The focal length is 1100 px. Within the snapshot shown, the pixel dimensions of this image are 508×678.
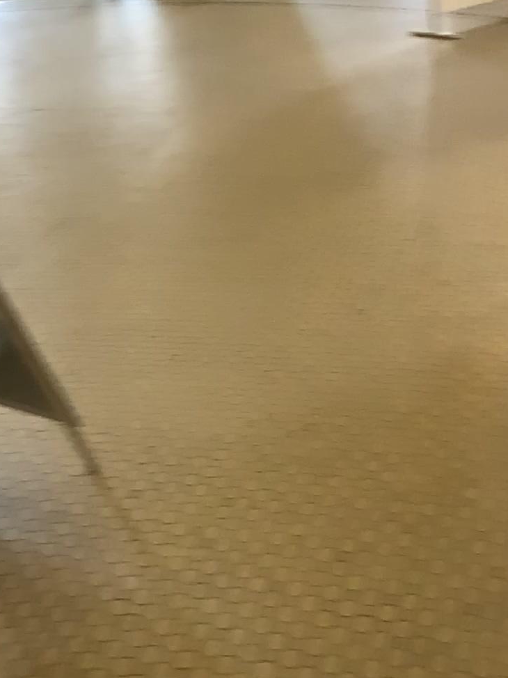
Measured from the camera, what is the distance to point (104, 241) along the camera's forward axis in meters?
4.31

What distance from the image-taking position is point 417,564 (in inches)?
93.4

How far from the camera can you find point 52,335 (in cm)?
361

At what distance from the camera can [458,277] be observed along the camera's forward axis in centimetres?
367

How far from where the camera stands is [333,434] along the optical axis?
288cm

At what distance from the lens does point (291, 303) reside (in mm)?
3621

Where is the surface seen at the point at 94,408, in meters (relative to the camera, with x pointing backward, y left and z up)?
(-3.13, 0.45, -0.20)

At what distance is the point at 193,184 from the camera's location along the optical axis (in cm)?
485

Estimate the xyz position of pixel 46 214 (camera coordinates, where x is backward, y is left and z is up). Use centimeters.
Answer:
(-463, 88, 52)

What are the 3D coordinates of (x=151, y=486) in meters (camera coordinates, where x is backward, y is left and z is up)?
(-2.74, 0.25, -0.36)

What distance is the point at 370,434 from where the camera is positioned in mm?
2855

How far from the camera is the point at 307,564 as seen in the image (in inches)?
94.9
